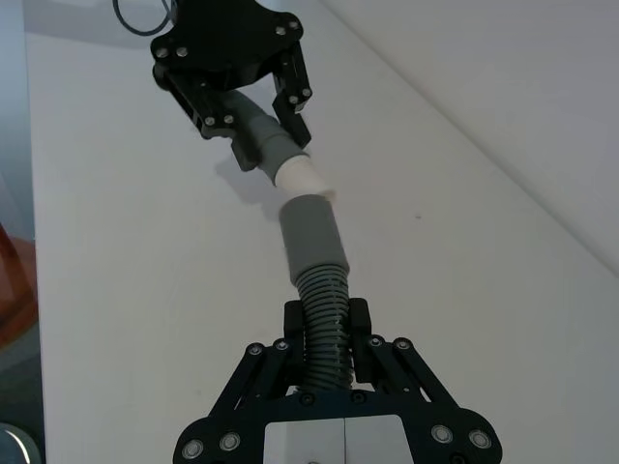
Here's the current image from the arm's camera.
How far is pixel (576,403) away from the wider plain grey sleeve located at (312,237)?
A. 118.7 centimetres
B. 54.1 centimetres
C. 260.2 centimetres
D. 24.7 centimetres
D
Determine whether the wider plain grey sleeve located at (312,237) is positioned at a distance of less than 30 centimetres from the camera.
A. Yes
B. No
A
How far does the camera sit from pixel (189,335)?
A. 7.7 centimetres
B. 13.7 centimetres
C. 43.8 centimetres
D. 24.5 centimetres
D
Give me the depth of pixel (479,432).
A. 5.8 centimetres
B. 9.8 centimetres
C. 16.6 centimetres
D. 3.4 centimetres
B
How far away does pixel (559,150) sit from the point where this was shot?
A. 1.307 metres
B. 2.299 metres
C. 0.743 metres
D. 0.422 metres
D
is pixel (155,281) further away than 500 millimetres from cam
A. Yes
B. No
B
